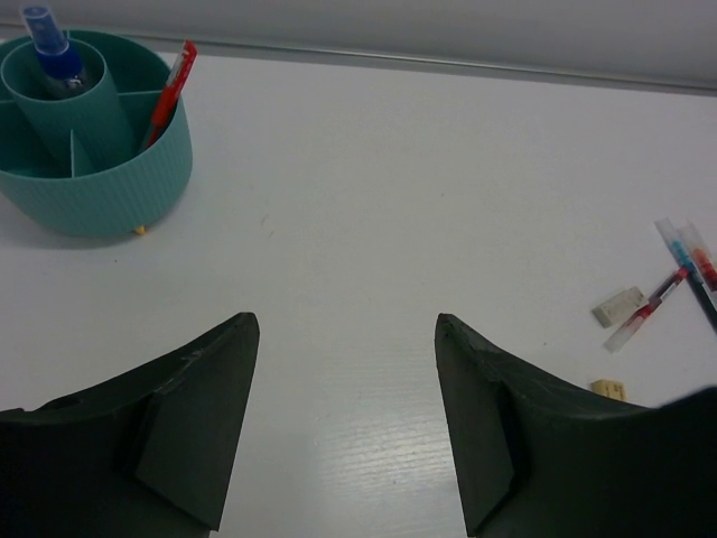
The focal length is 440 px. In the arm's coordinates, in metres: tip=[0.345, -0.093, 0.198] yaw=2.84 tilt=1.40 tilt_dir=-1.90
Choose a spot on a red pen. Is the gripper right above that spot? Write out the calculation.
Red pen: at (183, 64)
Spot straight below the gripper: (307, 430)
Error right in the image ≈ -0.112 m
Error up in the image ≈ 0.230 m
Image right, in the arm's axes = (cos(yaw), sin(yaw)) = (cos(2.84), sin(2.84)) = (-0.955, 0.297)
Image up, in the arm's axes = (-sin(yaw), cos(yaw)) = (-0.297, -0.955)
Move = error right * image right + error up * image up = -0.112 * (-0.955, 0.297) + 0.230 * (-0.297, -0.955) = (0.039, -0.253) m
Goal = tip + move = (0.345, -0.093) + (0.039, -0.253) = (0.384, -0.346) m
Length of the move = sqrt(0.039^2 + (-0.253)^2) = 0.256 m
Lined up (within 0.02 m)? 0.256 >= 0.02, so no
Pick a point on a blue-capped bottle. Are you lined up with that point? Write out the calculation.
Blue-capped bottle: at (61, 62)
Spot straight below the gripper: (307, 430)
Error right in the image ≈ -0.182 m
Error up in the image ≈ 0.202 m
Image right, in the arm's axes = (cos(yaw), sin(yaw)) = (cos(2.84), sin(2.84)) = (-0.955, 0.297)
Image up, in the arm's axes = (-sin(yaw), cos(yaw)) = (-0.297, -0.955)
Move = error right * image right + error up * image up = -0.182 * (-0.955, 0.297) + 0.202 * (-0.297, -0.955) = (0.114, -0.247) m
Goal = tip + move = (0.345, -0.093) + (0.114, -0.247) = (0.459, -0.340) m
Length of the move = sqrt(0.114^2 + (-0.247)^2) = 0.272 m
Lined up (within 0.02 m)? 0.272 >= 0.02, so no
